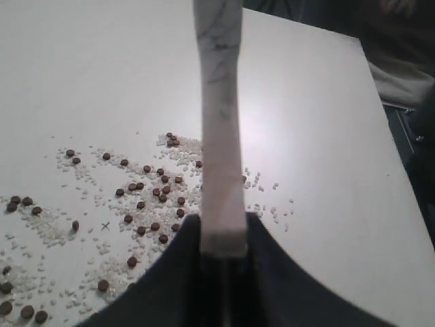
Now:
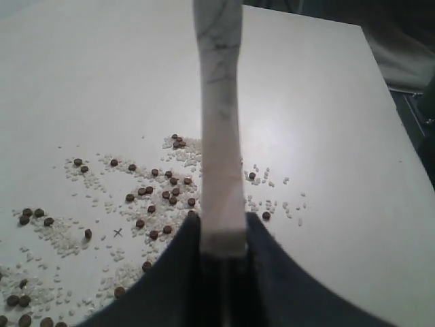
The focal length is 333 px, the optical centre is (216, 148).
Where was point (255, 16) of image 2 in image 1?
[255, 20]
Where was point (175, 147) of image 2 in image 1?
[168, 145]
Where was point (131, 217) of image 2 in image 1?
[120, 212]
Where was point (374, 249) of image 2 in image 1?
[356, 259]
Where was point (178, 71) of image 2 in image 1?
[176, 70]
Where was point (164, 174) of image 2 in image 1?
[156, 171]
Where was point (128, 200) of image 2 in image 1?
[117, 195]
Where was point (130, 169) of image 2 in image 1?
[122, 164]
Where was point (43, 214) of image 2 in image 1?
[32, 203]
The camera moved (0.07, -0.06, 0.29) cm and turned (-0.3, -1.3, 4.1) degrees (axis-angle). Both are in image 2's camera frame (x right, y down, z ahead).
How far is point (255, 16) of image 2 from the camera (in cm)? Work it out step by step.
Same point in image 1: (255, 20)
Lens distortion: small
Corrected for the turn = (255, 20) rotated by (0.3, 1.3, -4.1) degrees = (253, 15)
Parallax in x = 253 - 255 = -2 px, too small to triangulate
Depth: about 79.9 cm
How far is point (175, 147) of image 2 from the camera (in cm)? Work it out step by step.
Same point in image 1: (168, 145)
Lens distortion: small
Corrected for the turn = (168, 145) rotated by (0.3, 1.3, -4.1) degrees = (176, 146)
Parallax in x = 176 - 175 = 1 px, too small to triangulate
Depth: about 38.6 cm
